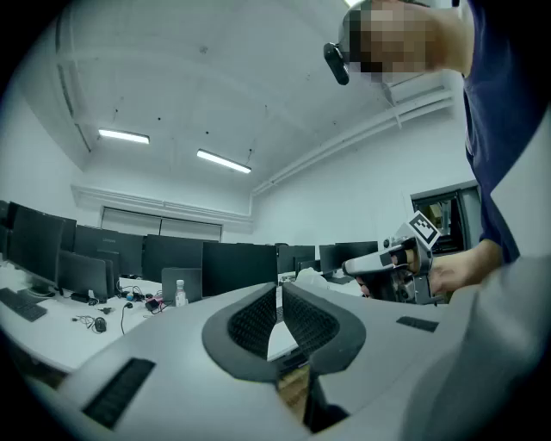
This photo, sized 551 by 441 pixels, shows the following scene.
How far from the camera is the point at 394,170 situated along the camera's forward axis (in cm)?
149.9

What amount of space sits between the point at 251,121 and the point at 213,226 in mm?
3021

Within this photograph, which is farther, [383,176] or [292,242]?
[292,242]

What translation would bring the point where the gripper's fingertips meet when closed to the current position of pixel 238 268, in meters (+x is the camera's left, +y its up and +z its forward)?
(0.248, -0.248, 0.647)

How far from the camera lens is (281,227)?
3.29 metres

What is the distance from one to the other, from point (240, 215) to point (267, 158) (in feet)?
5.91

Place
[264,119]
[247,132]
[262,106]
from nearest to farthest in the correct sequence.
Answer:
[262,106], [264,119], [247,132]

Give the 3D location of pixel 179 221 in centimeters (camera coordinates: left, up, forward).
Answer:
(271.6, -6.4, 313.3)

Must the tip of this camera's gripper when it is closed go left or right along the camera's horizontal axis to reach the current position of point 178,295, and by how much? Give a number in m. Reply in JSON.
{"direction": "left", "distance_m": 0.548}

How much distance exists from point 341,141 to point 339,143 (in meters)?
0.05

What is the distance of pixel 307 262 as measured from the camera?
1.39 metres

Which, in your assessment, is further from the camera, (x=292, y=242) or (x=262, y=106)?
(x=292, y=242)

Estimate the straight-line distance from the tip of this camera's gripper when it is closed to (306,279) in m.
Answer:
1.08

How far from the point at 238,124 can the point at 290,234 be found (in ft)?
8.55

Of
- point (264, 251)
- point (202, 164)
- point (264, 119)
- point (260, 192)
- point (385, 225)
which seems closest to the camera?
point (264, 251)

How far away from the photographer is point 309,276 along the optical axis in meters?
1.05

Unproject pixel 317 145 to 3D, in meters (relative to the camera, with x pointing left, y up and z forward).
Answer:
(-0.905, 1.677, 2.628)

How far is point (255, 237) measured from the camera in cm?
414.6

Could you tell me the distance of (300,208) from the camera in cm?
290.1

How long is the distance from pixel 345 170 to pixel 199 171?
3.66 meters

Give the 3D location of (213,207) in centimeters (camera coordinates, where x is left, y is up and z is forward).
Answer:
(175.2, 34.4, 339.8)

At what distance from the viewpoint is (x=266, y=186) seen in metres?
3.58

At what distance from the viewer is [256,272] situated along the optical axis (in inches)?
32.85

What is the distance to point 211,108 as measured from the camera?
1.74m

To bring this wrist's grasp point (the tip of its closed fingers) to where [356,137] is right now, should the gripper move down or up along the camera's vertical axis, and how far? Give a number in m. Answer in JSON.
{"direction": "up", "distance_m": 1.380}

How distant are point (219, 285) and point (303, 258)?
115.2cm

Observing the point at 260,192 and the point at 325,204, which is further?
the point at 260,192
